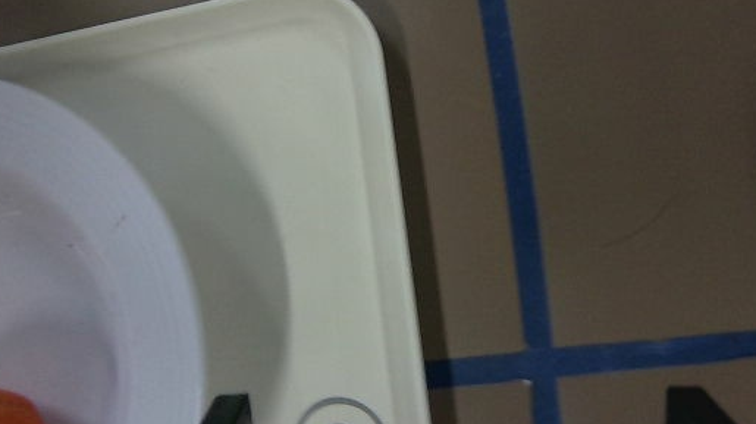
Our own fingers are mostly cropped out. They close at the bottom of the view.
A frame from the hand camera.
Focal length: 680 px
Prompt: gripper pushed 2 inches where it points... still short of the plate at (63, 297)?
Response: yes

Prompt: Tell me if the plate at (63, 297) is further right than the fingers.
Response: no

